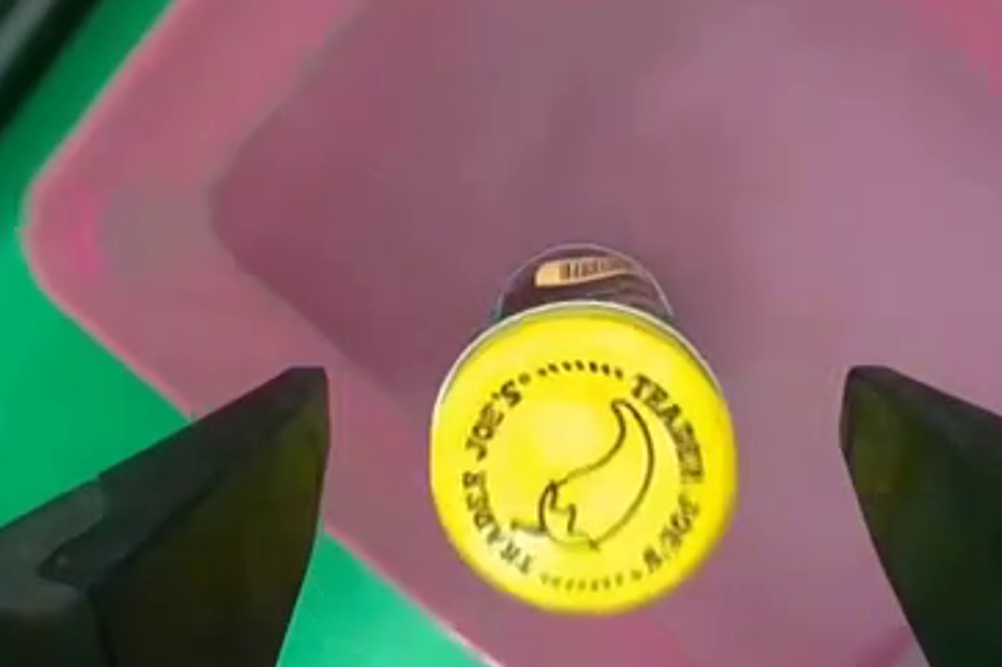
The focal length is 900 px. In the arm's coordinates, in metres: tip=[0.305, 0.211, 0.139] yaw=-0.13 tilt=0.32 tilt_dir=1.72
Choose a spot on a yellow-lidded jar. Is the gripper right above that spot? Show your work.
Yellow-lidded jar: at (582, 463)
Where the gripper would land: (593, 361)
Gap right in the image ≈ -0.001 m
Gap up in the image ≈ -0.016 m
Image right, in the arm's axes = (cos(yaw), sin(yaw)) = (cos(-0.13), sin(-0.13)) = (0.992, -0.130)
Image up, in the arm's axes = (-sin(yaw), cos(yaw)) = (0.130, 0.992)
Move = gap right * image right + gap up * image up = -0.001 * (0.992, -0.130) + (-0.016) * (0.130, 0.992) = (-0.003, -0.016) m
Goal = tip + move = (0.305, 0.211) + (-0.003, -0.016) = (0.302, 0.195) m
Length of the move = sqrt((-0.003)^2 + (-0.016)^2) = 0.016 m
Lined up (within 0.02 m)? 0.016 < 0.02, so yes
